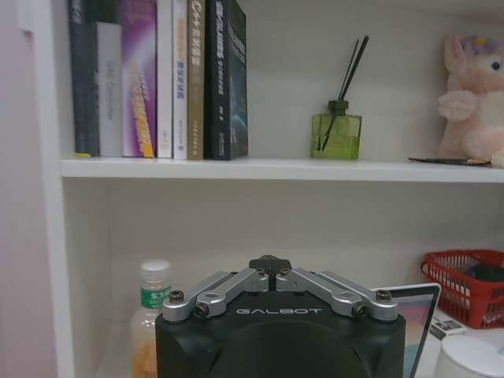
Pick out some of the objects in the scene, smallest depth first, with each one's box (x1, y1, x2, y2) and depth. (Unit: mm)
- book: [69, 0, 99, 157]; 360 mm
- book: [172, 0, 187, 160]; 387 mm
- book: [120, 0, 158, 158]; 387 mm
- book: [187, 0, 206, 161]; 388 mm
- book: [97, 22, 122, 157]; 393 mm
- plastic bottle: [131, 260, 170, 378]; 410 mm
- book: [158, 0, 173, 158]; 412 mm
- book: [206, 0, 248, 160]; 422 mm
- white cylindrical container: [434, 335, 504, 378]; 424 mm
- pink plush toy: [439, 36, 504, 168]; 614 mm
- small white box: [430, 310, 466, 339]; 624 mm
- green glass reed diffuser: [310, 35, 369, 160]; 632 mm
- red plastic basket: [421, 250, 504, 329]; 637 mm

